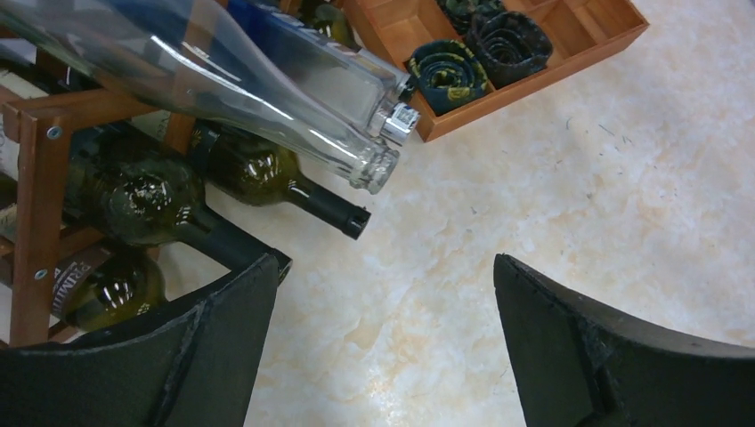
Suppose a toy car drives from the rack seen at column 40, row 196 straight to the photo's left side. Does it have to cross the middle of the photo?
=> No
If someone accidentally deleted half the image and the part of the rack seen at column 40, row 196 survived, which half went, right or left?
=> Right
